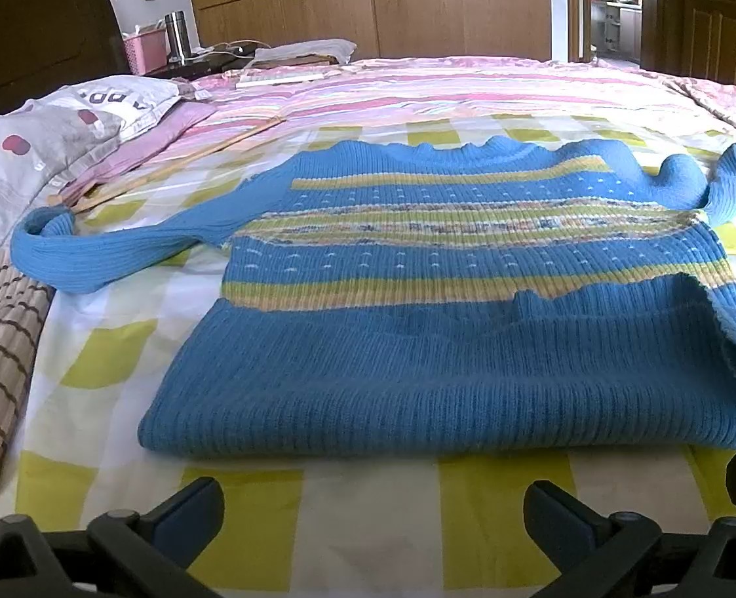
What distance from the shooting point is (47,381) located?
9.97 inches

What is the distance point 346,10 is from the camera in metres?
2.029

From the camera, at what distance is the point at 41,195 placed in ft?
1.529

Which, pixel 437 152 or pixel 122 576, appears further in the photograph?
pixel 437 152

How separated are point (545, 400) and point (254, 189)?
30.9cm

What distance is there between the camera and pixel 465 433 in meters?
0.185

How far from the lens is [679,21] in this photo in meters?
2.367

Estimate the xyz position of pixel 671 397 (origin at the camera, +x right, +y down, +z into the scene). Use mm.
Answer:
(127, 37, 173)

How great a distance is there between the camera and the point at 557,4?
6.686ft

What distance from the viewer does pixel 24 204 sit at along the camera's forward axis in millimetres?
442

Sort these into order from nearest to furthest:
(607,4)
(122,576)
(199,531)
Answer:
1. (122,576)
2. (199,531)
3. (607,4)

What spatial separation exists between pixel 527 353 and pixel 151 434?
0.587 feet

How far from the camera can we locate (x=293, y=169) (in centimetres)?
43.5

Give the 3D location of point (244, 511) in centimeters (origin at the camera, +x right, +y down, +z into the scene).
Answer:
(-5.1, 8.5, 18.1)

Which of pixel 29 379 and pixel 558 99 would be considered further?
pixel 558 99

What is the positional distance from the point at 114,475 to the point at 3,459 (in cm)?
8.8

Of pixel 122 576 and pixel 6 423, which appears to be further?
pixel 6 423

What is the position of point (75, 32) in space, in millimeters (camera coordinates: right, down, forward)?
(-790, -768, 1024)

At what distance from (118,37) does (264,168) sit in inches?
47.57

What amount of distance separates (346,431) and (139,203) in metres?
0.408

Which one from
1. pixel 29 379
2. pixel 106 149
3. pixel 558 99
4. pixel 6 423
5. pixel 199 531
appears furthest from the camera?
pixel 558 99

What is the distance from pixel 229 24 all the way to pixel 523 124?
208.0 cm

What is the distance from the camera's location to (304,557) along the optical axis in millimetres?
163
